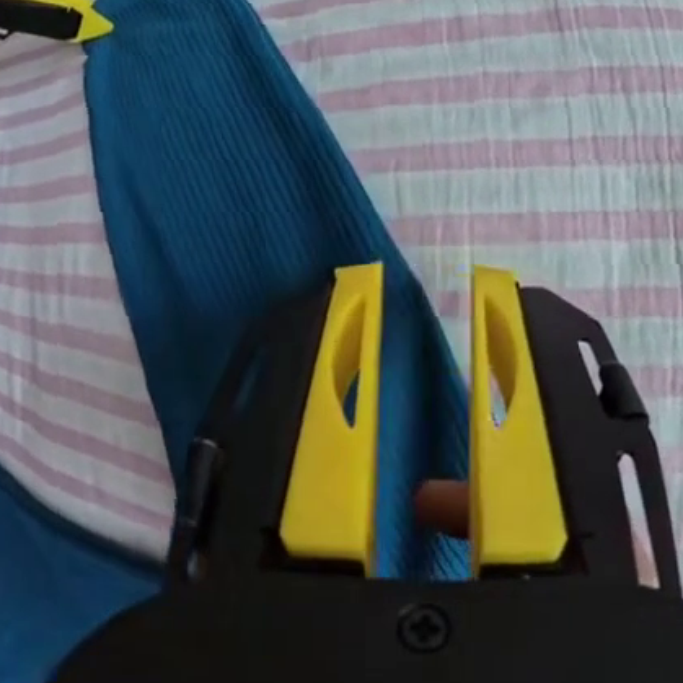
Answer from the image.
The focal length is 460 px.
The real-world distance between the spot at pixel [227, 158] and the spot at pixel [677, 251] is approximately 9.2 inches.
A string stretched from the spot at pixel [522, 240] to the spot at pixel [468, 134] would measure 2.3 inches.
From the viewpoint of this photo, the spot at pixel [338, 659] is 1.9 inches away.
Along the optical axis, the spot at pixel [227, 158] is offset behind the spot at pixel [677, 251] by 3.1 inches.
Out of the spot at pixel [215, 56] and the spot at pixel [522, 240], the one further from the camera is the spot at pixel [215, 56].
